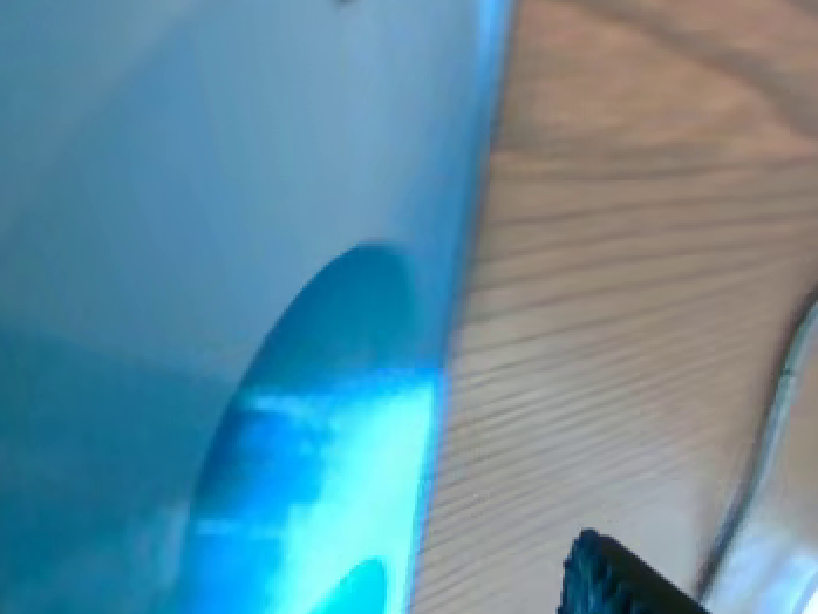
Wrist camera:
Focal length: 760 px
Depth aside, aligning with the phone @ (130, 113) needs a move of 1.7cm left and 5.8cm up.
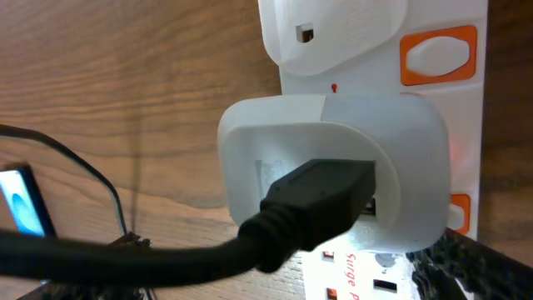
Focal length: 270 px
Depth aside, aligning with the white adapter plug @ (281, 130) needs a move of 0.5cm right and 4.6cm up.
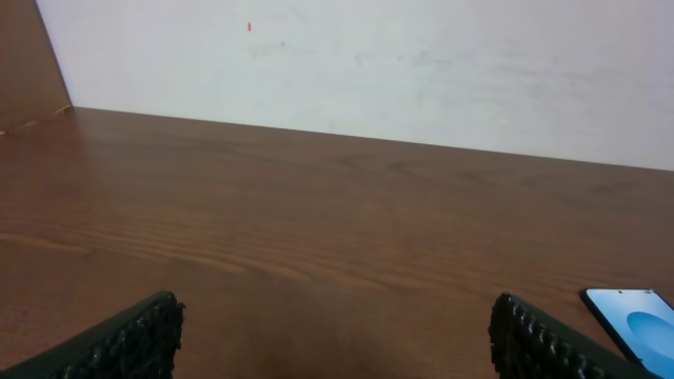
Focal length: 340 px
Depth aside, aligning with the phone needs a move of 26.9cm right and 16.4cm down.
